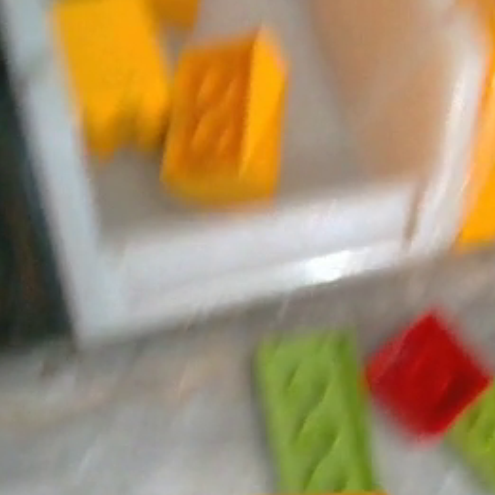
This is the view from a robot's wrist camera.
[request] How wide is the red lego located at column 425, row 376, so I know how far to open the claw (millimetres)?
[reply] Approximately 33 mm.
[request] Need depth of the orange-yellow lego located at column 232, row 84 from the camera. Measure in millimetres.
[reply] Approximately 234 mm.
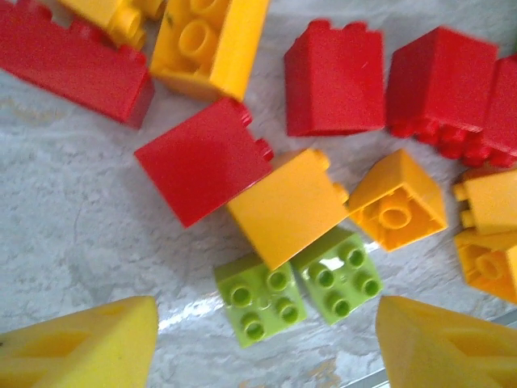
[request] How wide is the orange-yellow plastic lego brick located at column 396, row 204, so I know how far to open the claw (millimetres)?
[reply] Approximately 39 mm.
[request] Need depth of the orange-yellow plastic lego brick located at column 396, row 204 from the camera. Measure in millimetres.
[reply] Approximately 141 mm.
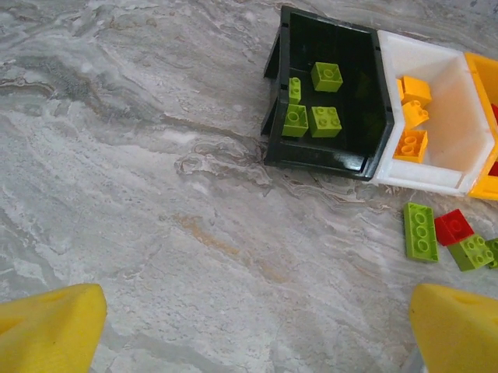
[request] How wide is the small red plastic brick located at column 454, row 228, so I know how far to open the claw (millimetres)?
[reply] Approximately 37 mm.
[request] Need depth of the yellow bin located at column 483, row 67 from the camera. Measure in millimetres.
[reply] Approximately 391 mm.
